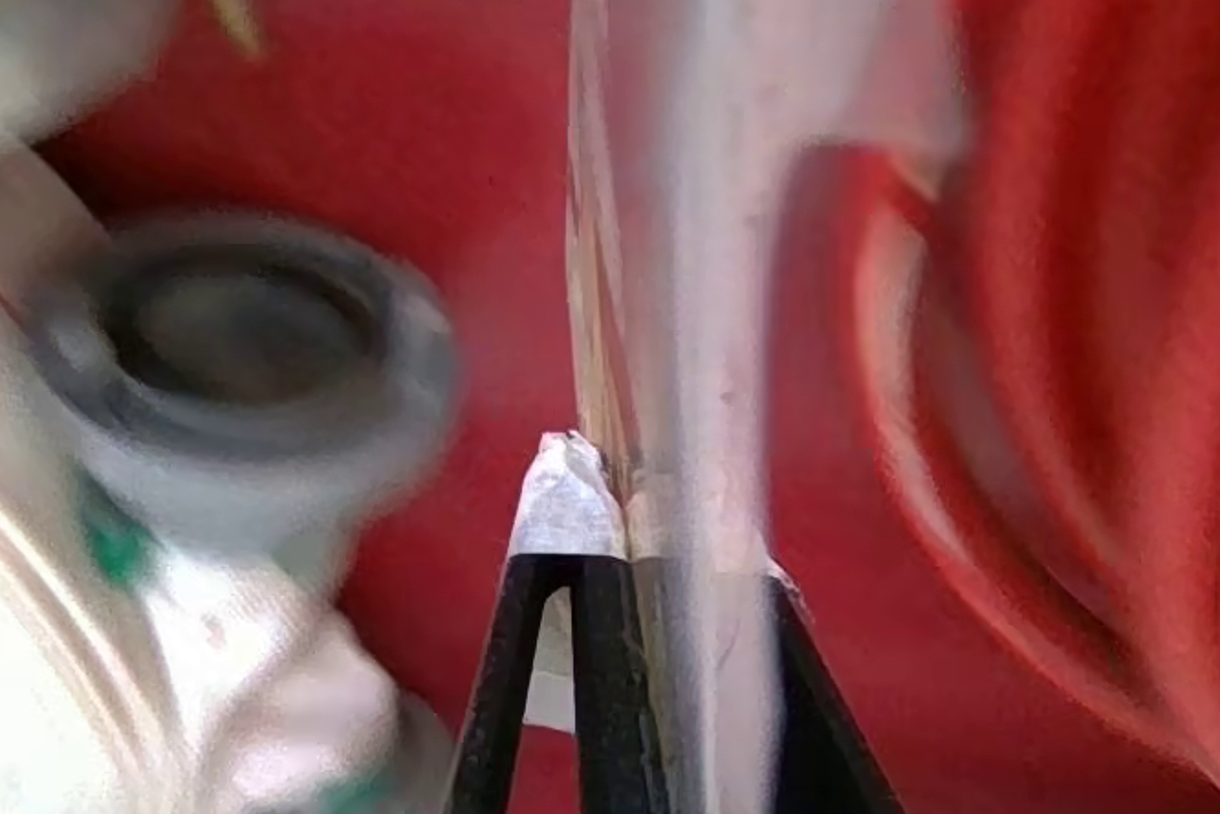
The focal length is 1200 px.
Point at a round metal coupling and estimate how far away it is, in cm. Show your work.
Position in the image: (240, 341)
Edges: (78, 452), (429, 292)
Size in pixels = √((429 - 78)² + (452 - 292)²) = 386 px
Real size ≈ 9.9 cm
Distance = focal length · real size / size in pixels = 1200 · 9.9 / 386 = 30.8 cm
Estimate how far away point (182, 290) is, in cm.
30.7
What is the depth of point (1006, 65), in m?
0.205
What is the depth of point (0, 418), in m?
0.284
